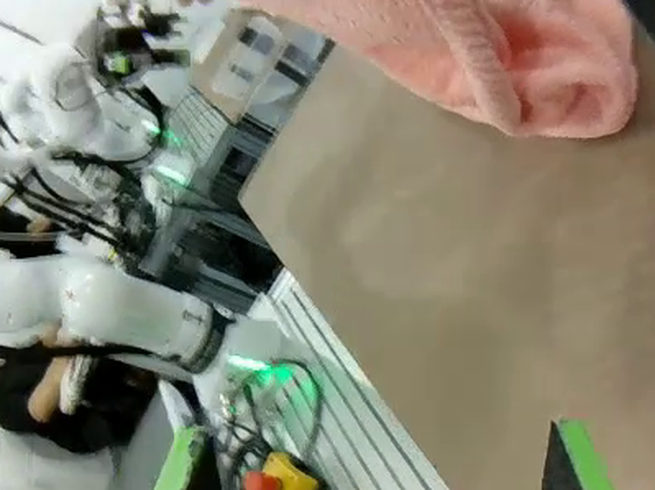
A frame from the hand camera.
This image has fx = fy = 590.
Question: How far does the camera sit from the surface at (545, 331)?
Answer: It's roughly 18.7 in from the lens.

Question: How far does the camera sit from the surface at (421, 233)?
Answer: It's roughly 26.1 in from the lens.

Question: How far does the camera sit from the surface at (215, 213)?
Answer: It's roughly 84.3 in from the lens.

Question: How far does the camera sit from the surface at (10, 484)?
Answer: It's roughly 97.8 in from the lens.

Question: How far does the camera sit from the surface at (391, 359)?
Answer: It's roughly 24.0 in from the lens.

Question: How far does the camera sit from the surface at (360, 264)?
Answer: It's roughly 28.6 in from the lens.

